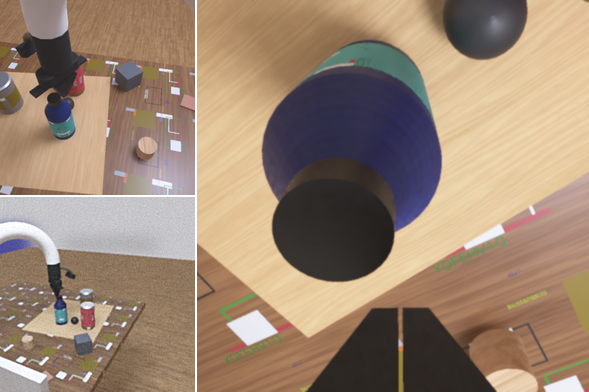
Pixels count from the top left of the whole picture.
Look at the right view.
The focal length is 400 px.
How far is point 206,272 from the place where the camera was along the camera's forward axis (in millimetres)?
286

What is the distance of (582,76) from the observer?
219 mm

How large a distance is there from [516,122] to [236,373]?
0.961ft

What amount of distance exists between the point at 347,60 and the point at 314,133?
0.160 ft

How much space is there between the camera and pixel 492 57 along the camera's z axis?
189 mm

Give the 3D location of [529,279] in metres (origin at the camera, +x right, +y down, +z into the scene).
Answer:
(0.099, 0.061, 0.284)

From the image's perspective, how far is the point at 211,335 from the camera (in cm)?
31.3

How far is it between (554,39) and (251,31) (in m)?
0.161

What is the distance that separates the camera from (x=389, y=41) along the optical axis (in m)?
0.213

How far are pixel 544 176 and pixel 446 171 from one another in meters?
0.062

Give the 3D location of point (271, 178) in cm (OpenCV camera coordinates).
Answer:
(-3.9, -0.6, 13.1)

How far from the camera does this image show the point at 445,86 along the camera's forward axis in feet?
0.732

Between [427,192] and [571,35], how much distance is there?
0.462 feet

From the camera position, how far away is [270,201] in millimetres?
258

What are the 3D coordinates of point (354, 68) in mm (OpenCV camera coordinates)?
(-12, -42, 132)

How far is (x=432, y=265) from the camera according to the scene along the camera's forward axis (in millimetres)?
280

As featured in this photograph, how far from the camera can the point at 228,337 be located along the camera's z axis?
313mm

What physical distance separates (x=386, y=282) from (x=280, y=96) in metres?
0.144
